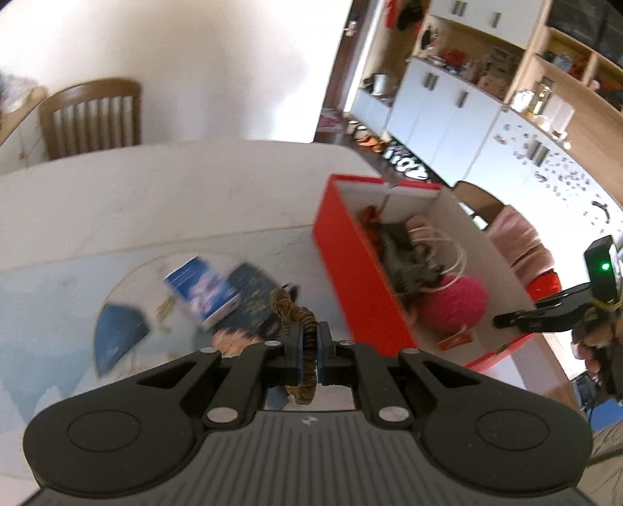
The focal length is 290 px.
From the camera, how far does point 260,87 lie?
111.3 cm

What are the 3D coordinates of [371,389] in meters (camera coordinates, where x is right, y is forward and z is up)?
(0.016, 0.069, -0.033)

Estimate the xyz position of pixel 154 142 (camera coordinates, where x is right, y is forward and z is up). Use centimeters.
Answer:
(-68.6, 108.4, 51.7)

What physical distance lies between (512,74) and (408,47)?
116.7 cm

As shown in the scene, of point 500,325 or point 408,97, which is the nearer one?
point 500,325

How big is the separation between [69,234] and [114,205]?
90 mm

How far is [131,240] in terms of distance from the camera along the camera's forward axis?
352mm

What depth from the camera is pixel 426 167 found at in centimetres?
226.2

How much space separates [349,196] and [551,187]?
170.2 cm

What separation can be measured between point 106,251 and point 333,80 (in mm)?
3166

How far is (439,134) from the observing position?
1.998 metres

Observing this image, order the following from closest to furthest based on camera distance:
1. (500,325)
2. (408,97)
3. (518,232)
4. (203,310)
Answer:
(203,310), (500,325), (518,232), (408,97)

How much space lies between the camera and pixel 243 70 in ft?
3.343

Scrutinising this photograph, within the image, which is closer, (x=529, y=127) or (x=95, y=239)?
(x=95, y=239)

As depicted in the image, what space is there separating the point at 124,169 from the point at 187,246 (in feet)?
0.821

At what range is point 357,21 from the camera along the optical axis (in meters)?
2.250

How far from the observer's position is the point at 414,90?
2.076m

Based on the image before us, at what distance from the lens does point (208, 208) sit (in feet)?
1.409

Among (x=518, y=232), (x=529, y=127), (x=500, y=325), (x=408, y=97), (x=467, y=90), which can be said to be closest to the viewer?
(x=500, y=325)

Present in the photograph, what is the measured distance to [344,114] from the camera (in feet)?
9.645

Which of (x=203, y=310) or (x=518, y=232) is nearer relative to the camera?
(x=203, y=310)

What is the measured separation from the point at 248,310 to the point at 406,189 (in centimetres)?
28.5

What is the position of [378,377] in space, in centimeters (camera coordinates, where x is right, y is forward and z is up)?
(1.9, 7.5, -3.3)
